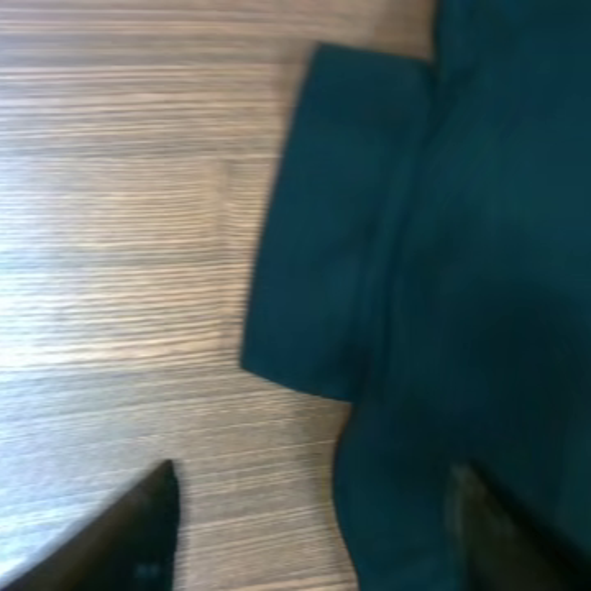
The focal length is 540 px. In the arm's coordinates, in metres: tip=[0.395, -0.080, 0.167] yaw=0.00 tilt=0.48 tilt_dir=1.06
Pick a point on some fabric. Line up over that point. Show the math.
Fabric: pixel (549, 281)
Spot straight below the gripper: (231, 350)
Gap right in the picture ≈ 0.169 m
Gap up in the picture ≈ 0.037 m
Picture right, in the arm's axes = (cos(yaw), sin(yaw)) = (cos(0.00), sin(0.00)) = (1.000, 0.000)
Picture up, in the arm's axes = (-sin(yaw), cos(yaw)) = (0.000, 1.000)
Move = gap right × picture right + gap up × picture up = 0.169 × (1.000, 0.000) + 0.037 × (0.000, 1.000) = (0.169, 0.037) m
Goal = tip + move = (0.395, -0.080) + (0.169, 0.037) = (0.564, -0.043) m
Length of the move = √(0.169² + 0.037²) = 0.173 m
Already lined up (within 0.02 m)? 0.173 ≥ 0.02, so no
